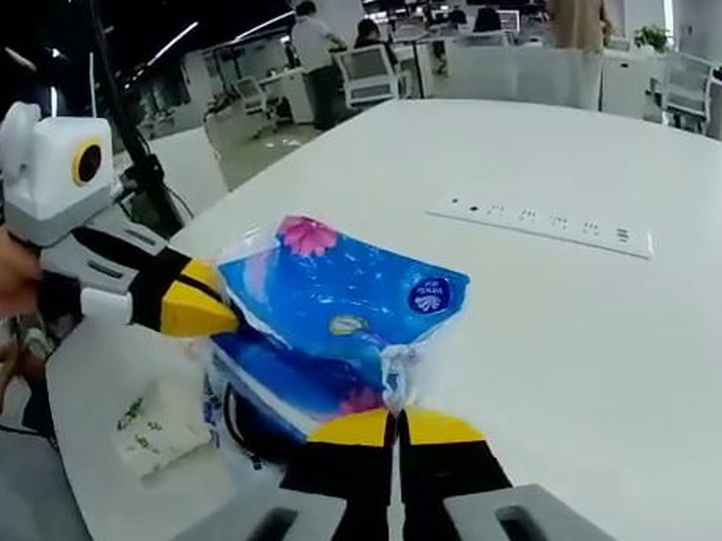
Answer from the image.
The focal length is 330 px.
what is distance of the spot at (205,466) to the camera
Report lengths in centimeters. Round it.
Around 22 cm.
what is distance of the spot at (173,351) to the camera
Report lengths in centimeters. Round it.
Around 34 cm.
what is distance of the spot at (161,74) to the camera
Report lengths in centimeters. Round it.
Around 403 cm.
